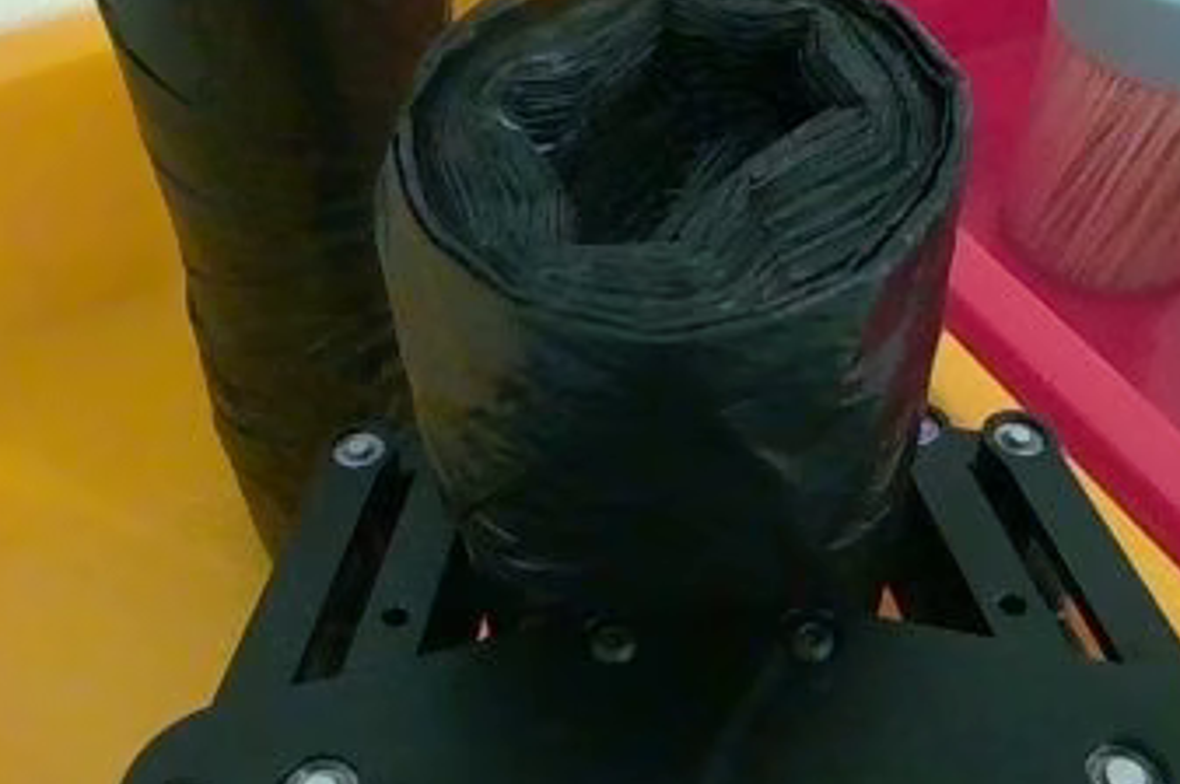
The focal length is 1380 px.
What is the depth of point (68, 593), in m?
0.253
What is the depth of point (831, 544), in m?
0.125
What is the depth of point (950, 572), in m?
0.142
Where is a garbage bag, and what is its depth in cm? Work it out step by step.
Pixel: (618, 453)
Edges: (390, 287), (943, 287)
Span in the image = 943 - 390 = 553 px
Real span ~ 4.6 cm
Depth = focal length * real span / span in the image = 1380 * 4.6 / 553 = 11.5 cm
